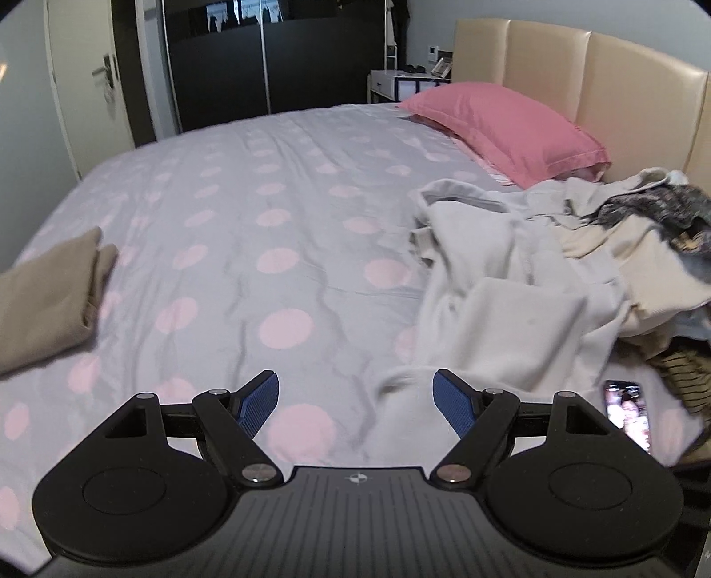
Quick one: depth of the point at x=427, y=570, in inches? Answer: 1.5 in
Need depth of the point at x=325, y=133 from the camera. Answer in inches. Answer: 42.9 in
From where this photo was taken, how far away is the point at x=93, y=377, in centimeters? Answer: 35.4 cm
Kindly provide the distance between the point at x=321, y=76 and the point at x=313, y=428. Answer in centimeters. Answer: 240.1 cm
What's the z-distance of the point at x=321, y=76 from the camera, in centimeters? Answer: 200.4 cm
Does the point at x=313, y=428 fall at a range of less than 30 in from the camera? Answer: yes
